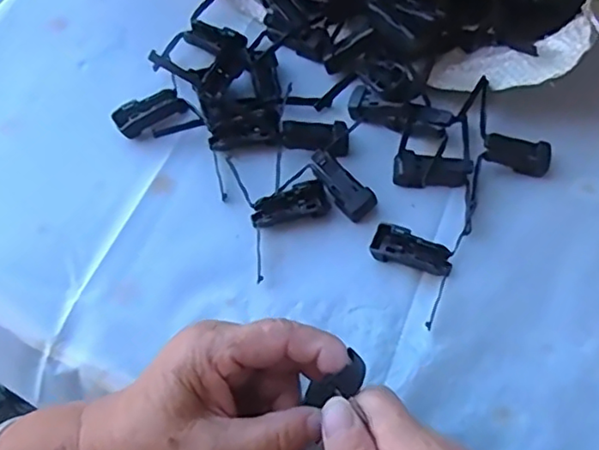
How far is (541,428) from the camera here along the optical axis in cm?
32.4

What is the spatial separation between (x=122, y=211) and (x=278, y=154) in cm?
10.5

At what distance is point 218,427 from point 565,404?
0.618 feet

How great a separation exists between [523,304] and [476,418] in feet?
0.236

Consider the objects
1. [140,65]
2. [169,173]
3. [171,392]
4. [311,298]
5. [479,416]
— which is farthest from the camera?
[140,65]

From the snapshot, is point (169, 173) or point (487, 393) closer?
point (487, 393)

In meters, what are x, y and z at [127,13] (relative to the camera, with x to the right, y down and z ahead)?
(-0.130, -0.160, 0.464)

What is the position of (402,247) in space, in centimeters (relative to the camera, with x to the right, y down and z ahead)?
(6.2, 1.4, 36.9)

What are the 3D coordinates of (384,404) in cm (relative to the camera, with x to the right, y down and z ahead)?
(3.7, 7.8, 26.8)

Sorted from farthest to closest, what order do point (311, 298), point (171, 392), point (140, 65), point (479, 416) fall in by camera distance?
point (140, 65), point (311, 298), point (479, 416), point (171, 392)

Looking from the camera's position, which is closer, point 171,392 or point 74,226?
point 171,392

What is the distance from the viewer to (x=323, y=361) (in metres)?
0.278

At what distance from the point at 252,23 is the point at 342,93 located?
93 mm

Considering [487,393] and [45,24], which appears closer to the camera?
[487,393]

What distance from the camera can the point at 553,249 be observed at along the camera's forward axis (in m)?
0.370

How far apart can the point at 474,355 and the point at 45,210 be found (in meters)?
0.273

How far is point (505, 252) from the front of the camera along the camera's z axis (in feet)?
1.207

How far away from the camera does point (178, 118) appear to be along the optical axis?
0.413 metres

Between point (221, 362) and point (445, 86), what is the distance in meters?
0.243

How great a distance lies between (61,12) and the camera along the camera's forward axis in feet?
1.511

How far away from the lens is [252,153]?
39.7 cm

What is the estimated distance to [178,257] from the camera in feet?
1.215

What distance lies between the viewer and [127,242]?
0.373 m
